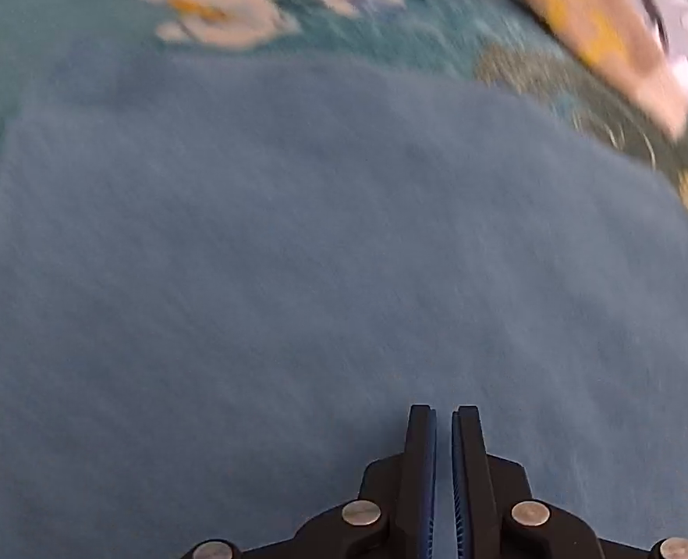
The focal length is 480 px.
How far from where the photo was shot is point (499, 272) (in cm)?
16.2

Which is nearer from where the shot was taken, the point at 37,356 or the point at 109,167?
the point at 37,356

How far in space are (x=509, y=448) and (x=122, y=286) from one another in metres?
0.126

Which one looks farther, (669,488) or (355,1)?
(355,1)

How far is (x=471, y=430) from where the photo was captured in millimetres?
106

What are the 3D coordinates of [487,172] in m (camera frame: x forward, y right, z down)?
(0.182, 0.056, -0.043)

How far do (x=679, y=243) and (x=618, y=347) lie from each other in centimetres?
9.6

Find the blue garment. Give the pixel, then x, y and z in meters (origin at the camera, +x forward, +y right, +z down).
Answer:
[313,305], at (0.143, -0.009, 0.008)

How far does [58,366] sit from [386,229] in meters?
0.113

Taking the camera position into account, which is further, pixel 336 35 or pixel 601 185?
pixel 336 35

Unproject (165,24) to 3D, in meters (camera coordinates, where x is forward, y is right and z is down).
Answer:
(0.220, -0.102, -0.134)

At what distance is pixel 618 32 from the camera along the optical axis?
323mm

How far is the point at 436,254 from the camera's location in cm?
15.9

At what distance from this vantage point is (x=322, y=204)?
0.524 feet

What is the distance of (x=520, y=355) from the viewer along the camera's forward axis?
0.490ft

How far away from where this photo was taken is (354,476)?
0.125 meters

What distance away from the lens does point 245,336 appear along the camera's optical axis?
5.34 inches

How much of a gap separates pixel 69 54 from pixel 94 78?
3.2 cm
